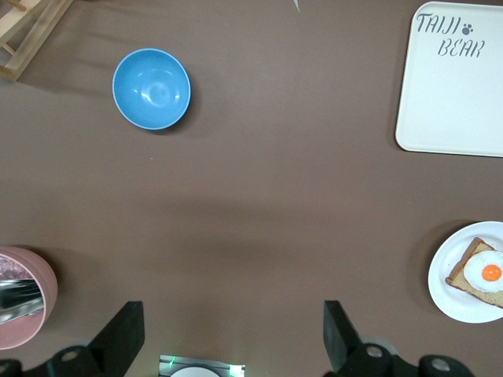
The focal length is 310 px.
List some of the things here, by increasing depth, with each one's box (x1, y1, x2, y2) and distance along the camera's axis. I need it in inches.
blue bowl: [112, 48, 191, 130], 21.8 in
white rectangular tray: [395, 2, 503, 157], 22.7 in
silver metal utensil: [0, 279, 43, 324], 23.1 in
pink cup: [0, 247, 57, 350], 23.2 in
bread slice: [446, 237, 503, 309], 23.8 in
fried egg: [464, 251, 503, 293], 24.1 in
white plate: [428, 221, 503, 323], 25.1 in

